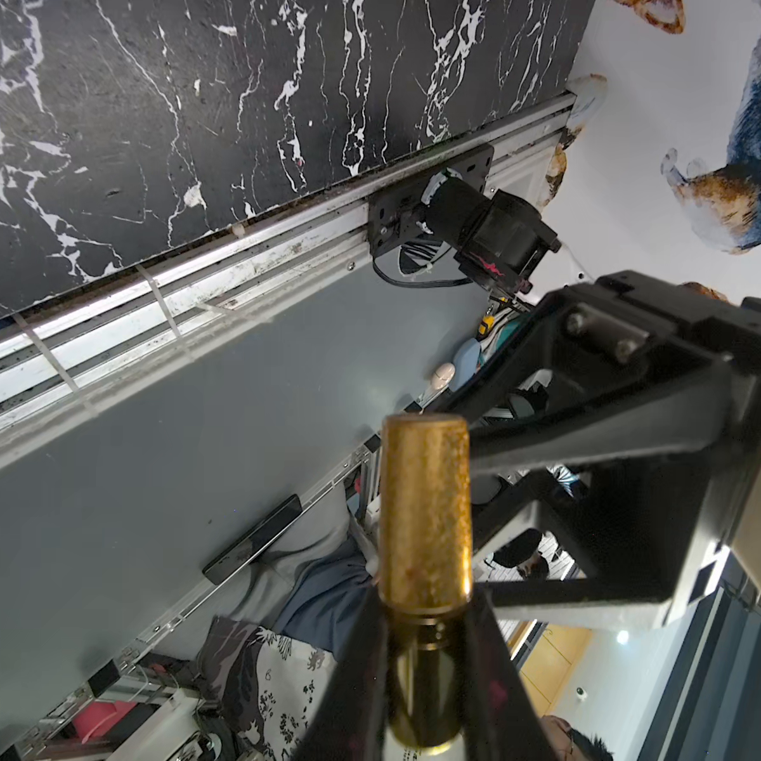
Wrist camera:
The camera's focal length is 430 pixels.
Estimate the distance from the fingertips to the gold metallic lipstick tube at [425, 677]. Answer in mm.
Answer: 23 mm
